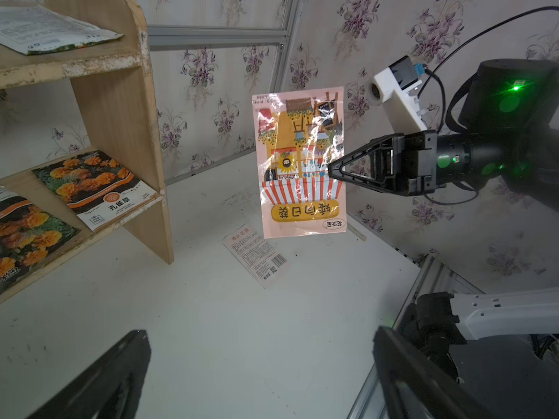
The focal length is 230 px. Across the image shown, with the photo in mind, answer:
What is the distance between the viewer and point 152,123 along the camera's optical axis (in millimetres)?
319

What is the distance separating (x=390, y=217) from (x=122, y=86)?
820 mm

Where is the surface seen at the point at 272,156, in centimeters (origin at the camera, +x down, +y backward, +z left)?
(-6.0, -28.4, 0.9)

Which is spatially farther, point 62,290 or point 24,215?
point 62,290

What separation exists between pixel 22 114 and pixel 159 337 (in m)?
0.487

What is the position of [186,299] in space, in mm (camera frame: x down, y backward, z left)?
(186, -506, 207)

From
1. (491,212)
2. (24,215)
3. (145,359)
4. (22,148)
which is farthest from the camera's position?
(491,212)

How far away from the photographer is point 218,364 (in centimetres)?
44.3

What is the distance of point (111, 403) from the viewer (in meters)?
0.073

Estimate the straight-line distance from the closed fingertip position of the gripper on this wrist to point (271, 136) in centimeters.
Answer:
22.7

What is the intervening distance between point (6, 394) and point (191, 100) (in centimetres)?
69.7

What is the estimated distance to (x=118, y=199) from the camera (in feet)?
1.219

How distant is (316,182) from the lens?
29.4cm

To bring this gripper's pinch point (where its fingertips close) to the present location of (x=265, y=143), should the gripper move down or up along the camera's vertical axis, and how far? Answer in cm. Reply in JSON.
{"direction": "up", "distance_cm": 12.3}

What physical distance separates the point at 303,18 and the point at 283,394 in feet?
3.157

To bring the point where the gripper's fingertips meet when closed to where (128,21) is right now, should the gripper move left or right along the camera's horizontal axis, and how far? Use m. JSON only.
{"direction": "left", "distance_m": 0.161}

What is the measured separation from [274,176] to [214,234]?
16.05 inches

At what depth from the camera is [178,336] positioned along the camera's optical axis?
1.491 feet

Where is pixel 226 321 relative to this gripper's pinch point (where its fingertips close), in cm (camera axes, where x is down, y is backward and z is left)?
(17.5, -40.2, 10.8)

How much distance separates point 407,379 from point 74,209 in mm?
440

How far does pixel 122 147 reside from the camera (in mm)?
390

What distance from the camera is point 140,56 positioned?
26.3 cm

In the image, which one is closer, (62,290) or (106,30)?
(106,30)

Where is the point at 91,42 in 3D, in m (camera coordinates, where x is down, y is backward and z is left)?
(-0.166, -0.232, 0.200)

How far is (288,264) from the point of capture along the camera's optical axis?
0.637 meters

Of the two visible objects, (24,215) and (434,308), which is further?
(434,308)

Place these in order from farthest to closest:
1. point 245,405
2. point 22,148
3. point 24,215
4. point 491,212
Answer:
point 491,212
point 22,148
point 245,405
point 24,215
